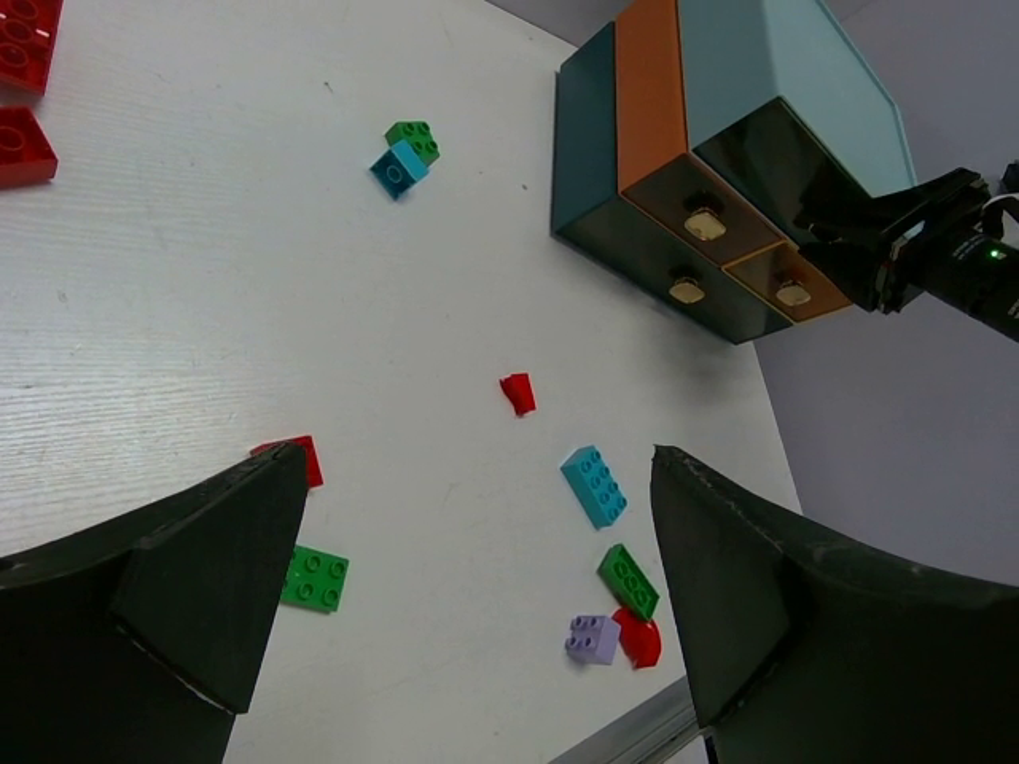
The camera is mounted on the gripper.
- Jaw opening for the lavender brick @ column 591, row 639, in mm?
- roughly 41 millimetres
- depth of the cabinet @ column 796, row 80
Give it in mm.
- roughly 494 millimetres
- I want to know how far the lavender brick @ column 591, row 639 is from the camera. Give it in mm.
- roughly 475 millimetres
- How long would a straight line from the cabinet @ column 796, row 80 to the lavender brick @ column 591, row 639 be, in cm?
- roughly 46.8 centimetres
